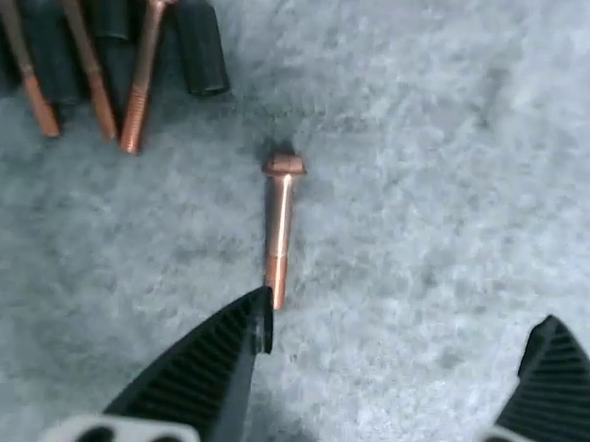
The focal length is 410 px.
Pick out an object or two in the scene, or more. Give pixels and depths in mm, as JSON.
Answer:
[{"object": "lone bolt", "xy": [279, 226], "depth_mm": 190}]

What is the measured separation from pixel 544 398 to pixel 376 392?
0.139m

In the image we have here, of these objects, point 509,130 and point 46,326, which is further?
point 46,326

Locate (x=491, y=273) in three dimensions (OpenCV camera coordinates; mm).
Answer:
(88, 25, 198)

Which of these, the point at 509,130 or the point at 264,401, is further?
the point at 264,401

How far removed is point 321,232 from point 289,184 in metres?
0.029

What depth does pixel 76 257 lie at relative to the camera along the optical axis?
201mm

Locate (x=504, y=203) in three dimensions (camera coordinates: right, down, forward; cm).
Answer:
(9.1, -0.8, 19.2)

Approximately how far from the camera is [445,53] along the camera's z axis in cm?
18.0

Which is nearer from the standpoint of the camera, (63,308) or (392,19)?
(392,19)

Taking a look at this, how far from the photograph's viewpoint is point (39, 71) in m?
0.174

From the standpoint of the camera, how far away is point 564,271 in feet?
0.646

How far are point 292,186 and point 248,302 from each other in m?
0.085

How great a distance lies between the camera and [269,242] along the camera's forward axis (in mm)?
194

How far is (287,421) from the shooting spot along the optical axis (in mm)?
215

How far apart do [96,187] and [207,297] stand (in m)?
0.073

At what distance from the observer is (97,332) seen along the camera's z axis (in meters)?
0.208

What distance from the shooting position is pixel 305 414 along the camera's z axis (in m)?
0.214
